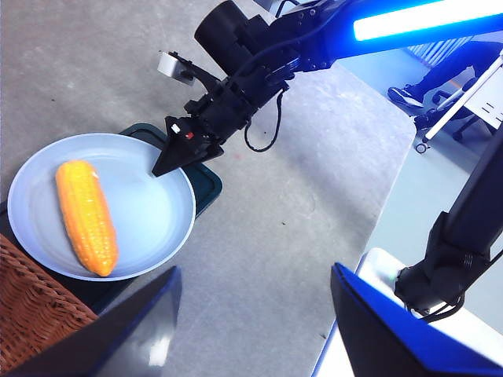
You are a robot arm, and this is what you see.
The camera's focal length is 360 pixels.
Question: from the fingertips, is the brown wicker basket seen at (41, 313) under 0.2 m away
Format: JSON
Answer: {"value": false}

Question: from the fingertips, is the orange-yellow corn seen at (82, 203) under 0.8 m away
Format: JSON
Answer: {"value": true}

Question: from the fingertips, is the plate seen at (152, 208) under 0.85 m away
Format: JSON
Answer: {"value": true}

